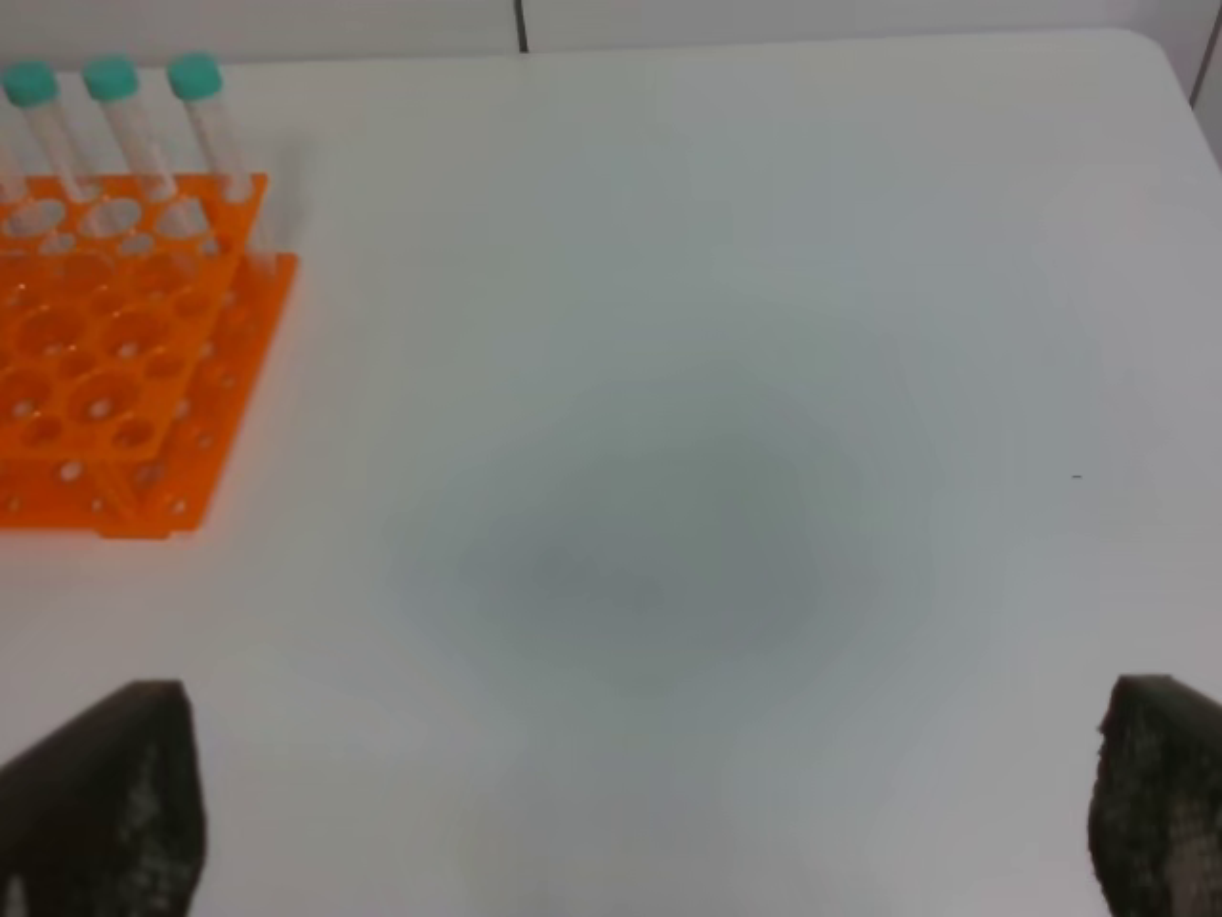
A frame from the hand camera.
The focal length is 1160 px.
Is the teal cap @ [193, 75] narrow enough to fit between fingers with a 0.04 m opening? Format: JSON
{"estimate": true}

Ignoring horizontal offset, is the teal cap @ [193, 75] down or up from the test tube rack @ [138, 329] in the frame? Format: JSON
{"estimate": "up"}

